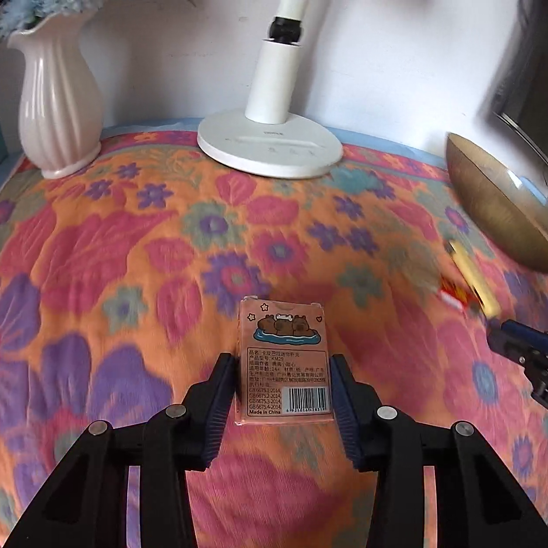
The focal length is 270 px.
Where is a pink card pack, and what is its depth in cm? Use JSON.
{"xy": [285, 363], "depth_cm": 10.8}
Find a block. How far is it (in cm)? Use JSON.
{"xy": [475, 280], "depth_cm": 19.0}
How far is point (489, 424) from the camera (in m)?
0.127
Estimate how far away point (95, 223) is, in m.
0.153
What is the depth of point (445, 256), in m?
0.215
